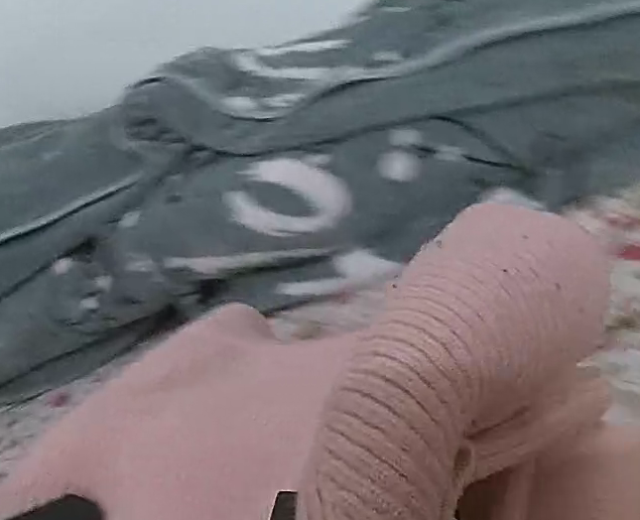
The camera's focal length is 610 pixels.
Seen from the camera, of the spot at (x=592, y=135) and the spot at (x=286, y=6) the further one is the spot at (x=286, y=6).
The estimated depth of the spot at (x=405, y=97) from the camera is 45.2 cm.
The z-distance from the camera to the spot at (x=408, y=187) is 44.9 cm.
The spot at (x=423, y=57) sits 46.7 cm from the camera.
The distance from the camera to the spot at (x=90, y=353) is 60.1 cm.
